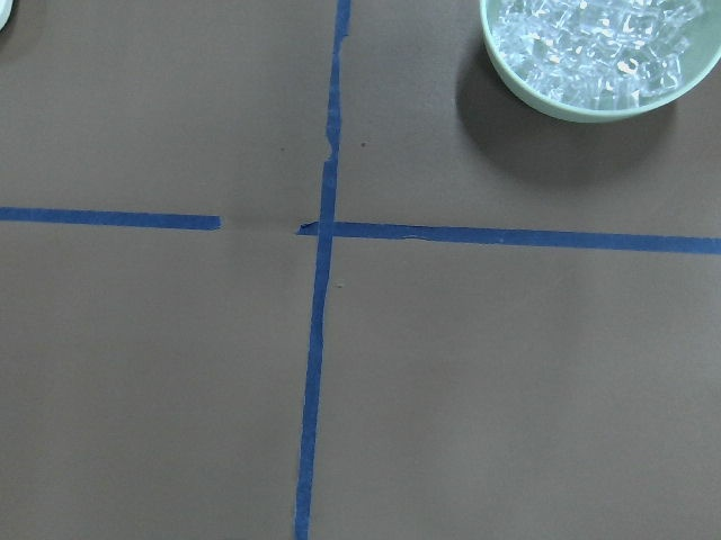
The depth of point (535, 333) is 12.8 inches.
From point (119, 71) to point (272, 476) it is 11.7 inches.
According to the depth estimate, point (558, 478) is 12.4 inches from the camera.
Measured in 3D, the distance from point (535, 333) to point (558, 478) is 3.5 inches.
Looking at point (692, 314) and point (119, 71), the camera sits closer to point (692, 314).
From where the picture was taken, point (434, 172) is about 13.4 inches away.
